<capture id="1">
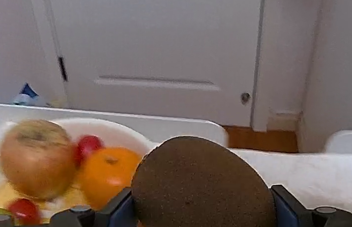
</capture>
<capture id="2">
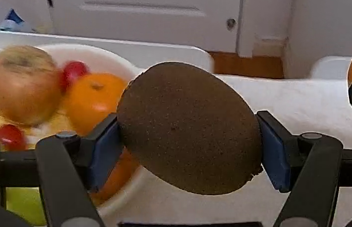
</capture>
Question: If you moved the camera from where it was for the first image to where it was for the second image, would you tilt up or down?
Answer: down

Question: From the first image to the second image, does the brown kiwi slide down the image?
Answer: no

